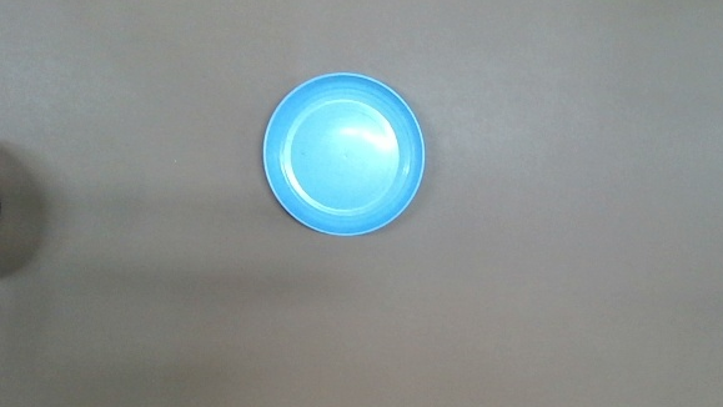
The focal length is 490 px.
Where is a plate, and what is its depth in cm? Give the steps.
Pixel: (342, 140)
Edges: (344, 73), (344, 235)
Size in pixels = 235 - 73 = 162 px
Physical size: about 19.9 cm
Depth = focal length * physical size / size in pixels = 490 * 19.9 / 162 = 60.2 cm
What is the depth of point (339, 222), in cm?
61.9
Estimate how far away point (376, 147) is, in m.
0.611
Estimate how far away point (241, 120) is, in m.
0.595
